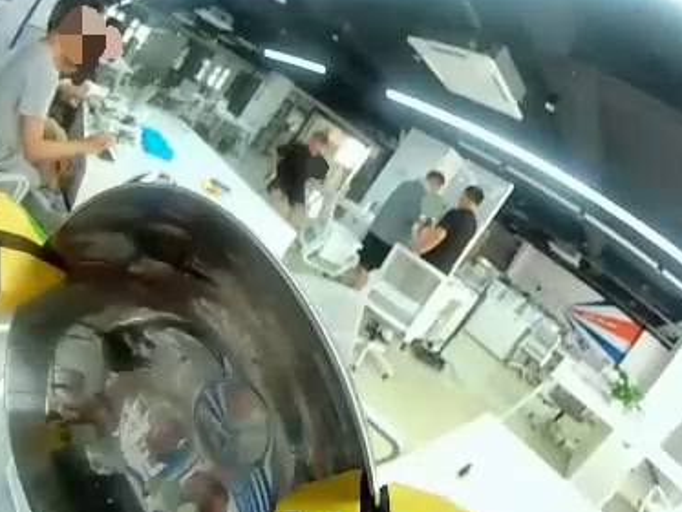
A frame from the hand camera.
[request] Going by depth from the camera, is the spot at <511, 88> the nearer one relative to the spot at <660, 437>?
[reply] yes
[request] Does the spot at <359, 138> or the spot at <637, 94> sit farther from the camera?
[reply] the spot at <359, 138>
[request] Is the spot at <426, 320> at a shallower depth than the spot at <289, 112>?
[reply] yes
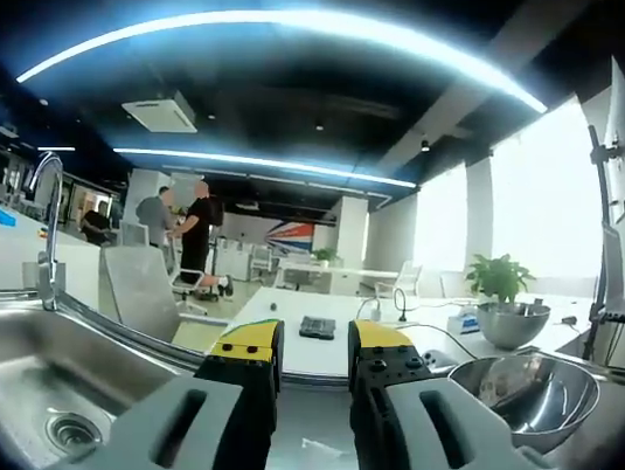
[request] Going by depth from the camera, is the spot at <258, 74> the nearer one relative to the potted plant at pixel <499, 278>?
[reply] no
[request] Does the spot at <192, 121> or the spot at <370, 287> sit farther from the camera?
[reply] the spot at <370, 287>
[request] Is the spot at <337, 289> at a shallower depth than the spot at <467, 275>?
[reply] no
